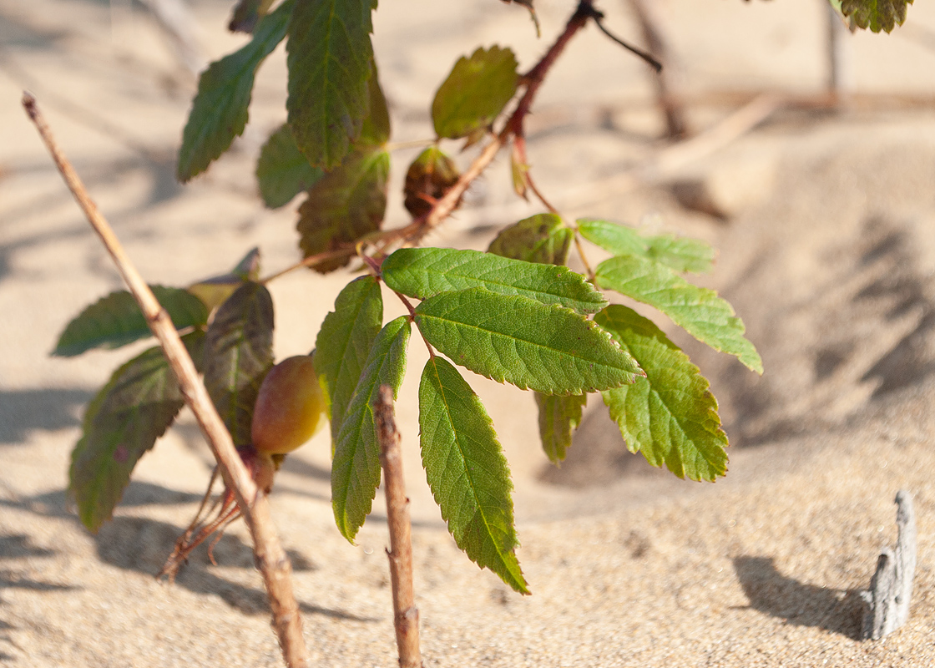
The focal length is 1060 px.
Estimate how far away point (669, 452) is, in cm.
19.3
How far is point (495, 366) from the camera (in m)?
0.171
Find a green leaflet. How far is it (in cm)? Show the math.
Pixel: (467, 472)
Edges: (432, 357), (516, 589)
Apparent span = sqrt((516 - 432)^2 + (589 - 357)^2) = 247 px
True span ≈ 4.0 cm
Depth = focal length * true span / apparent span = 1060 * 4.0 / 247 = 17.2 cm
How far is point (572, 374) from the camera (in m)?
0.168
